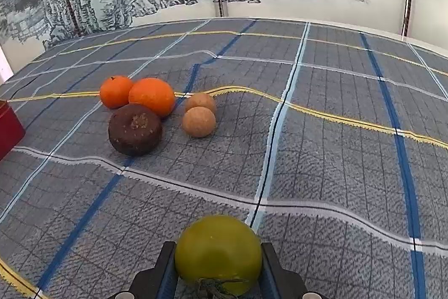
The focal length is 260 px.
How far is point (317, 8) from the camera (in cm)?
51.1
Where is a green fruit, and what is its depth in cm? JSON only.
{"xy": [218, 254], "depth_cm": 10.0}
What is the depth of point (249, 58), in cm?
30.5
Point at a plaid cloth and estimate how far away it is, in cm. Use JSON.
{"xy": [342, 157], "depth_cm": 17.1}
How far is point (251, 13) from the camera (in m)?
0.584
